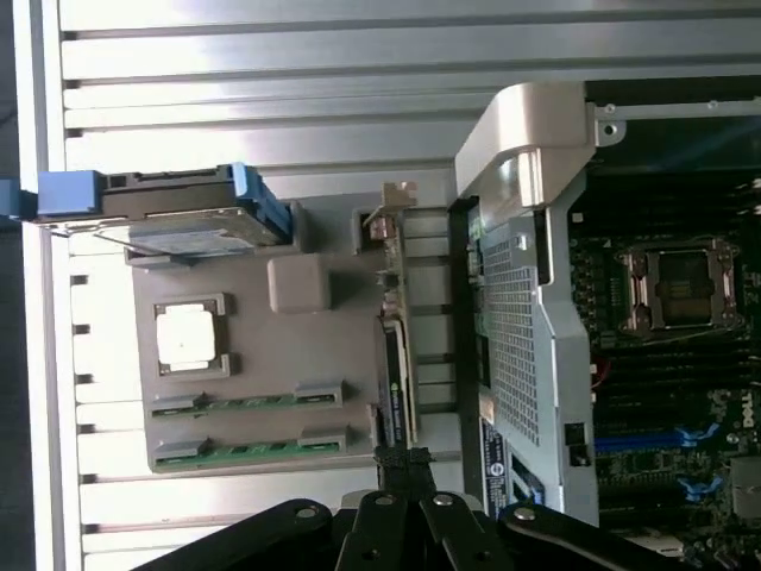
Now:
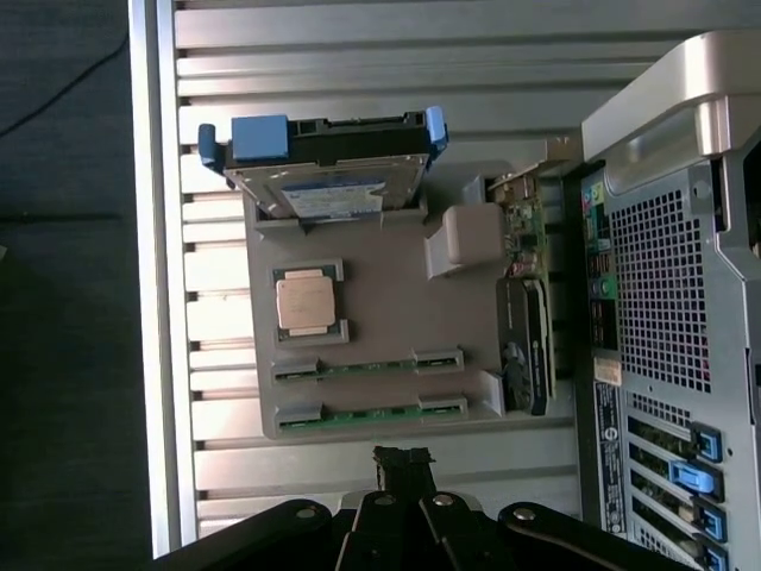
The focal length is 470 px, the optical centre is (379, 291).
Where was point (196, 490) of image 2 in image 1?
[82, 524]
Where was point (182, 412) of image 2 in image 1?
[68, 445]
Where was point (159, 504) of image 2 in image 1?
[44, 539]
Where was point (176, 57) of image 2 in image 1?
[64, 88]
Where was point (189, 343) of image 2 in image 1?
[76, 376]
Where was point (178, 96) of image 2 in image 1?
[66, 128]
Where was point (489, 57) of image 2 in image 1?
[380, 87]
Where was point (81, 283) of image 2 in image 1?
hidden
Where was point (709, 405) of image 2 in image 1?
[538, 458]
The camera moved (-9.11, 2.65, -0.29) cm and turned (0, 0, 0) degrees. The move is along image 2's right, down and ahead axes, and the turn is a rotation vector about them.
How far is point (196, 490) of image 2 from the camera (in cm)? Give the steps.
Match in image 1: (82, 524)
Lens distortion: small
Corrected for the turn = (82, 524) rotated by (0, 0, 0) degrees = (82, 524)
Parallax in x = 82 − 196 = -114 px
Pixels from centre = 82 − 379 = -297 px
Depth = (focal length × move right − pixels from centre × move ahead) ÷ parallax = (470 × (-9.11) − (-297) × (-0.29)) ÷ (-114) = (-4281.7 − 86.13) ÷ (-114) = -4367.83 ÷ (-114) = 38.3 cm
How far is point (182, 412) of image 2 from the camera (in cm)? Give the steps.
Match in image 1: (68, 445)
Lens distortion: small
Corrected for the turn = (68, 445) rotated by (0, 0, 0) degrees = (68, 445)
Parallax in x = 68 − 182 = -114 px
Pixels from centre = 68 − 379 = -311 px
Depth = (focal length × move right − pixels from centre × move ahead) ÷ parallax = (470 × (-9.11) − (-311) × (-0.29)) ÷ (-114) = (-4281.7 − 90.19) ÷ (-114) = -4371.89 ÷ (-114) = 38.3 cm
